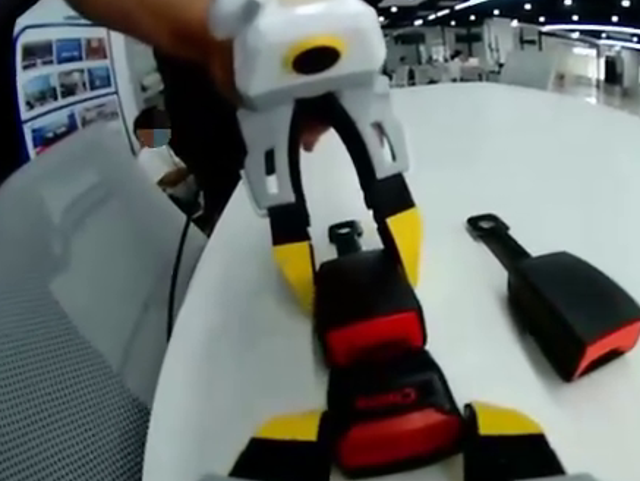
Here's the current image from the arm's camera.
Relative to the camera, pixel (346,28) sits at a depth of 11 centimeters.
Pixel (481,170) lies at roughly 32 centimeters from the camera.
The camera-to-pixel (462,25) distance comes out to 440 centimeters.
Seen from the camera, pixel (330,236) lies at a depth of 25 centimeters.
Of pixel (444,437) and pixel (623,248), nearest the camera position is pixel (444,437).
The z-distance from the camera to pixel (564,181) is 26 centimeters.
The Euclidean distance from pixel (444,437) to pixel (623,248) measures 21 centimeters.
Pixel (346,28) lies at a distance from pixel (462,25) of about 640 centimeters.
